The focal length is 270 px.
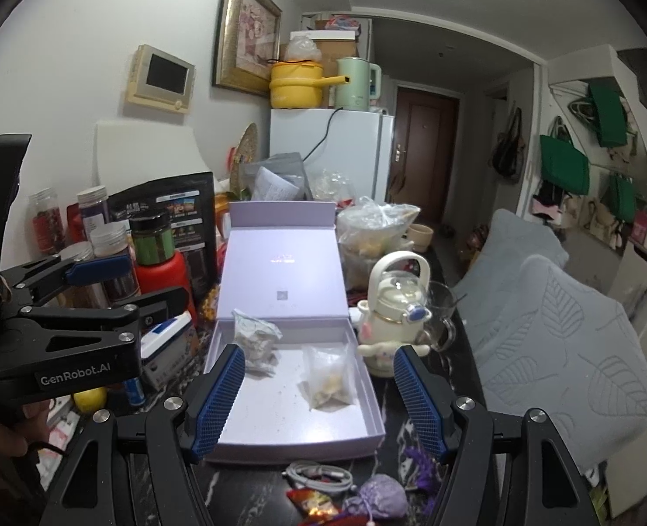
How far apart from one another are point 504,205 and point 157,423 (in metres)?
2.476

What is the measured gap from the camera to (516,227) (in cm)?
76.1

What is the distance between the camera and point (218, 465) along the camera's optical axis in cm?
24.2

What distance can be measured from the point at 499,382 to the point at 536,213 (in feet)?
5.154

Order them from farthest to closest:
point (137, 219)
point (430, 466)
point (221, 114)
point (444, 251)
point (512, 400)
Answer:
point (444, 251), point (221, 114), point (512, 400), point (137, 219), point (430, 466)

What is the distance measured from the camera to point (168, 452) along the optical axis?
0.161 feet

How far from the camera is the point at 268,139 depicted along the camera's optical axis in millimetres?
1199

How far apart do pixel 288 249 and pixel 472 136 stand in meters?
3.360

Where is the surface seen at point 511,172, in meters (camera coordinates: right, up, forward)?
(1.472, 0.731, 1.652)

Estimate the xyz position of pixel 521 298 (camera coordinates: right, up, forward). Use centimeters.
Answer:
(41.7, -6.8, 45.0)

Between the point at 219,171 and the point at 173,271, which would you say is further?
the point at 219,171

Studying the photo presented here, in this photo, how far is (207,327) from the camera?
18.19 inches

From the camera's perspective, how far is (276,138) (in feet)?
3.414

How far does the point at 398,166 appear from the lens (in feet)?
11.976

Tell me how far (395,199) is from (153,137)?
3700mm

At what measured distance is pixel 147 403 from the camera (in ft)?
0.982

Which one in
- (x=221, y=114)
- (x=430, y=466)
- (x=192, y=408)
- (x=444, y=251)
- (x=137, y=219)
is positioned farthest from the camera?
(x=444, y=251)

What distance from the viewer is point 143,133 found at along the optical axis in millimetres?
477

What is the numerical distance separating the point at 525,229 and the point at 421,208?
10.646ft

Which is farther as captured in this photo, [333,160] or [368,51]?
[368,51]

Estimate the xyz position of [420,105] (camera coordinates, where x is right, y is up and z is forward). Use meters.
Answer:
(1.378, 2.252, 3.167)

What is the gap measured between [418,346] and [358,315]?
173 millimetres

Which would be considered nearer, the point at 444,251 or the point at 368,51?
the point at 368,51
